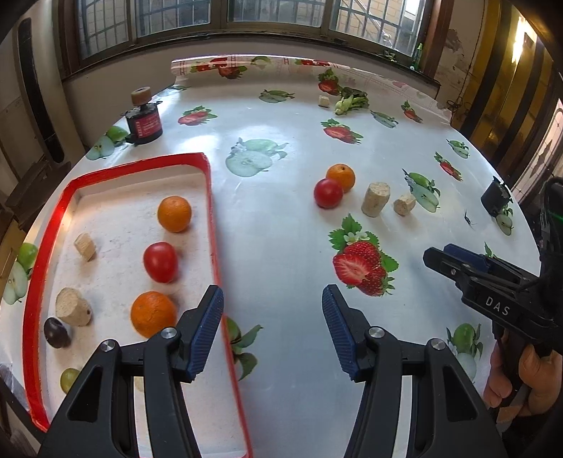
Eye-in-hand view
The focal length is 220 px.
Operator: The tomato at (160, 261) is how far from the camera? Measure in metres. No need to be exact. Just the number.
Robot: 0.15
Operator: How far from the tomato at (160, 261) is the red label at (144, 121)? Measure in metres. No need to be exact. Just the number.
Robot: 0.25
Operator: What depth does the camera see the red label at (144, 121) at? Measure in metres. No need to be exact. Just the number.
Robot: 0.27
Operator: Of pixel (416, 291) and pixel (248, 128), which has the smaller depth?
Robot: pixel (416, 291)
